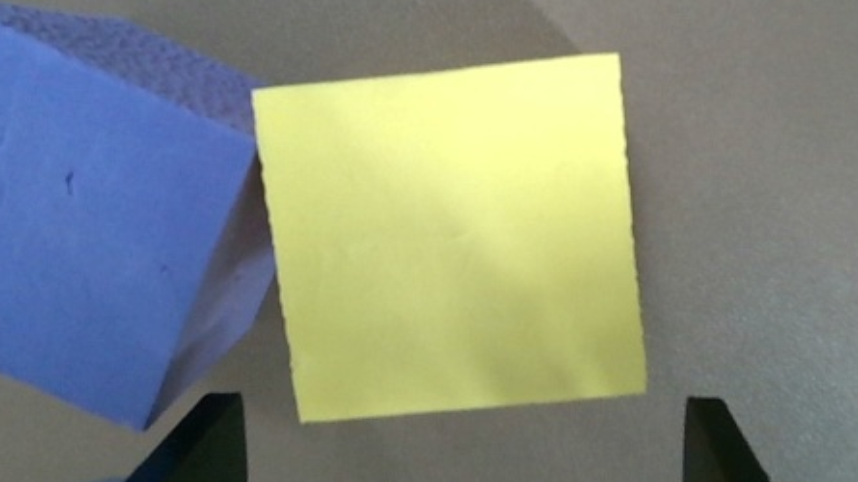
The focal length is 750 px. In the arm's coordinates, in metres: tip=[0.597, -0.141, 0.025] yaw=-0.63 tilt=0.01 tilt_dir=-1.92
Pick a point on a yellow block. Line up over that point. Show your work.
Yellow block: pixel (452, 205)
Where the gripper would land: (471, 383)
Offset right in the image ≈ 0.001 m
Offset up in the image ≈ 0.058 m
Image right, in the arm's axes = (cos(yaw), sin(yaw)) = (cos(-0.63), sin(-0.63)) = (0.808, -0.589)
Image up, in the arm's axes = (-sin(yaw), cos(yaw)) = (0.589, 0.808)
Move = offset right × image right + offset up × image up = 0.001 × (0.808, -0.589) + 0.058 × (0.589, 0.808) = (0.035, 0.046) m
Goal = tip + move = (0.597, -0.141) + (0.035, 0.046) = (0.632, -0.095) m
Length of the move = √(0.035² + 0.046²) = 0.058 m
Lined up before the move (within 0.02 m)? 0.058 ≥ 0.02, so no
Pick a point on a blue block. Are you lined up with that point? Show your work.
Blue block: pixel (78, 245)
Where the gripper would land: (471, 383)
Offset right in the image ≈ -0.066 m
Offset up in the image ≈ 0.051 m
Image right, in the arm's axes = (cos(yaw), sin(yaw)) = (cos(-0.63), sin(-0.63)) = (0.808, -0.589)
Image up, in the arm's axes = (-sin(yaw), cos(yaw)) = (0.589, 0.808)
Move = offset right × image right + offset up × image up = -0.066 × (0.808, -0.589) + 0.051 × (0.589, 0.808) = (-0.023, 0.080) m
Goal = tip + move = (0.597, -0.141) + (-0.023, 0.080) = (0.574, -0.061) m
Length of the move = √((-0.023)² + 0.080²) = 0.083 m
Lined up (within 0.02 m)? 0.083 ≥ 0.02, so no
